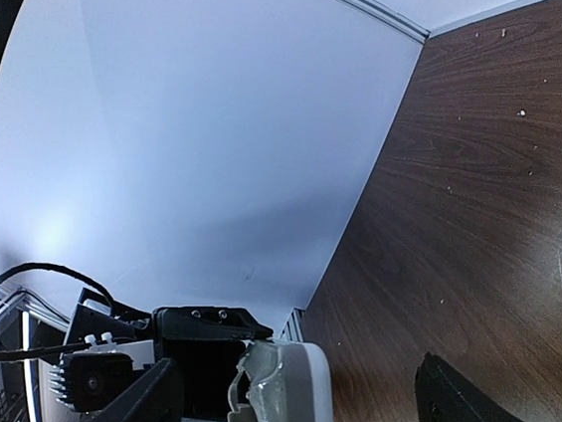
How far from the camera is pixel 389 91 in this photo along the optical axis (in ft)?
2.249

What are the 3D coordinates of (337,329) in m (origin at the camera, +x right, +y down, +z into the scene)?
(0.100, 0.213, 0.573)

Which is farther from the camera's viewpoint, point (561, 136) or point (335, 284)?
point (335, 284)

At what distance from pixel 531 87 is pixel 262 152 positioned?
1.728 feet

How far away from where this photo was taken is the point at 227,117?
0.681 metres

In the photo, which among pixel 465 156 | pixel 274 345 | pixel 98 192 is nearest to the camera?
pixel 274 345

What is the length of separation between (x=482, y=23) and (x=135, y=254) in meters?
0.853

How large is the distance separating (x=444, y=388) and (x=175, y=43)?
0.732m

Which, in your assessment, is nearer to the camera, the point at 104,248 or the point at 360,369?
the point at 360,369

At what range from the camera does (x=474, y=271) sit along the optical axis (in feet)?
1.035

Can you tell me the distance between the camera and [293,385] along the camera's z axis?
81 millimetres

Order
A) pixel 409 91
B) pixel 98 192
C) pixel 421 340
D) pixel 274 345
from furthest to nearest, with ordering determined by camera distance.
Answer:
1. pixel 98 192
2. pixel 409 91
3. pixel 421 340
4. pixel 274 345

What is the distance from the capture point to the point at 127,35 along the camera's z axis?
61.1 centimetres

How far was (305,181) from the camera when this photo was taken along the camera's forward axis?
2.391 ft

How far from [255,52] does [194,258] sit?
477 millimetres

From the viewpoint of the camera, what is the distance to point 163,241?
748 millimetres

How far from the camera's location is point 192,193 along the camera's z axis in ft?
2.365

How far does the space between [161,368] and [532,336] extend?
284 mm

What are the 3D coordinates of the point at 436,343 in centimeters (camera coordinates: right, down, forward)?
(17.2, 15.0, 33.0)

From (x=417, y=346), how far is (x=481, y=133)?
0.913ft

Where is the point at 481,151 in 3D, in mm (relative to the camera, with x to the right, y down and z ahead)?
(248, -72, 363)

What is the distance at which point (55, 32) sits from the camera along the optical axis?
1.928 feet

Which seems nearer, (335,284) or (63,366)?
(63,366)
